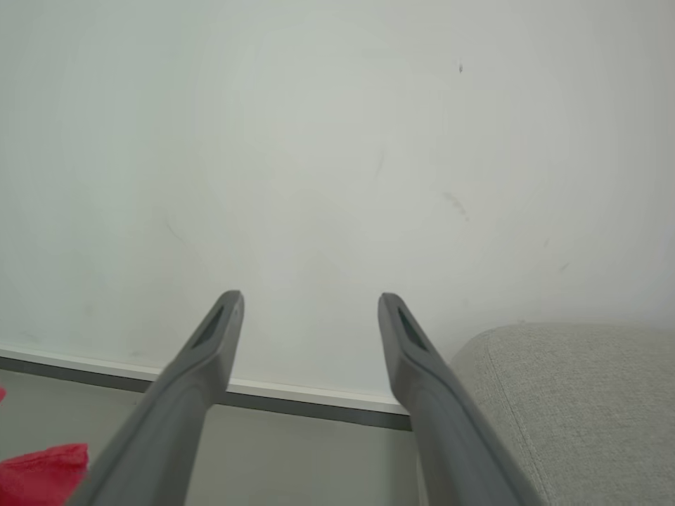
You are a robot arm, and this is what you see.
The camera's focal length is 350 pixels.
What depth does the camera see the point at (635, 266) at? 48.4 centimeters, roughly.
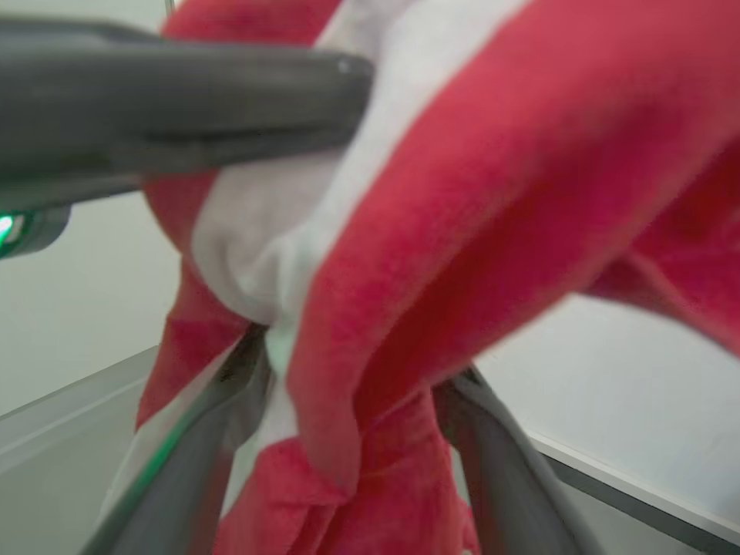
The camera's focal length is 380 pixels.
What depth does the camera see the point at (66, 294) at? 53.5 centimeters, roughly.
